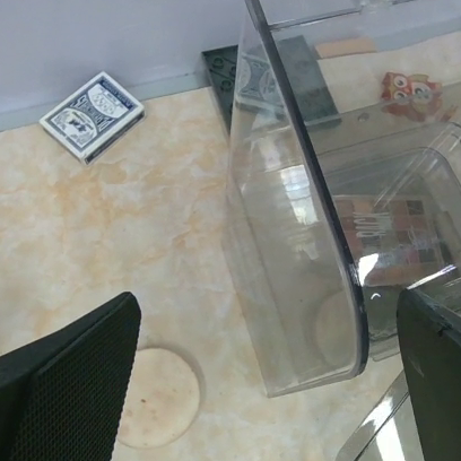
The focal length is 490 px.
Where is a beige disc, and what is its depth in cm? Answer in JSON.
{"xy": [162, 405], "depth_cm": 43.3}
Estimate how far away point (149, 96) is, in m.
0.553
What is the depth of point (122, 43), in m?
0.514
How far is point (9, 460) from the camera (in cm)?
7.4
